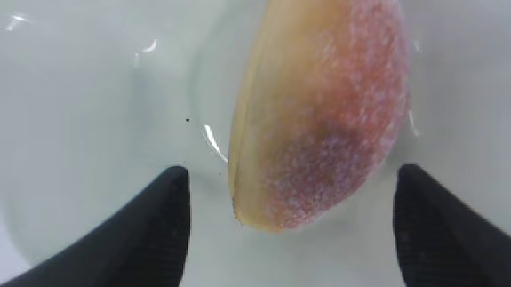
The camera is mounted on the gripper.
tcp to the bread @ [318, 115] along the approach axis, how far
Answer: About 1.1 cm.
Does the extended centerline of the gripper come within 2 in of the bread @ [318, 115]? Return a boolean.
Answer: True
